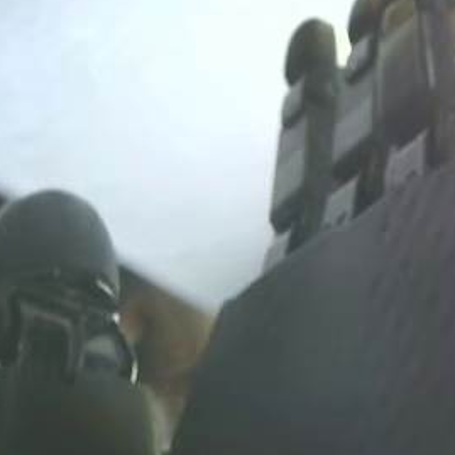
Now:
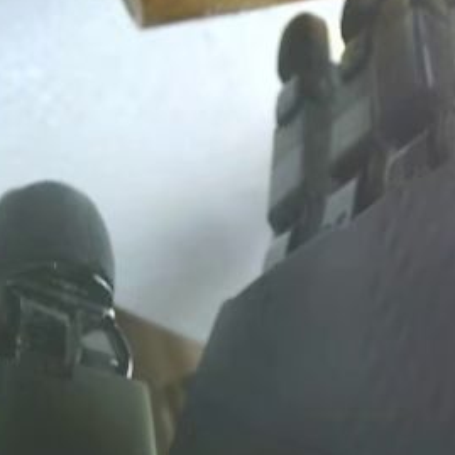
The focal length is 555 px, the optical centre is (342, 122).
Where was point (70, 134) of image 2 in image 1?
[123, 93]
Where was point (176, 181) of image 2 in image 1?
[219, 148]
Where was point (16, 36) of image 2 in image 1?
out of view
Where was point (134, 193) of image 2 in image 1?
[179, 158]
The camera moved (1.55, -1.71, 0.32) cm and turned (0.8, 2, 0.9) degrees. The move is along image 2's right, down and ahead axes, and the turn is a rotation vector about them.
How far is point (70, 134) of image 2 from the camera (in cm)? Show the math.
Same point in image 1: (123, 93)
Lens distortion: small
Corrected for the turn = (123, 93) rotated by (-0.8, -2, -0.9) degrees = (100, 104)
Shift in x = 100 − 70 = 30 px
Pixels from centre = 100 − 342 = -242 px
Depth = (focal length × move right − pixels from centre × move ahead) / shift = (555 × 1.55 − (-242) × 0.32) / 30 = (860.25 − (-77.44)) / 30 = 937.69 / 30 = 31.3 cm
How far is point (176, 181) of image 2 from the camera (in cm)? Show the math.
Same point in image 1: (219, 148)
Lens distortion: small
Corrected for the turn = (219, 148) rotated by (-0.8, -2, -0.9) degrees = (199, 158)
Shift in x = 199 − 176 = 23 px
Pixels from centre = 199 − 342 = -143 px
Depth = (focal length × move right − pixels from centre × move ahead) / shift = (555 × 1.55 − (-143) × 0.32) / 23 = (860.25 − (-45.76)) / 23 = 906.01 / 23 = 39.4 cm
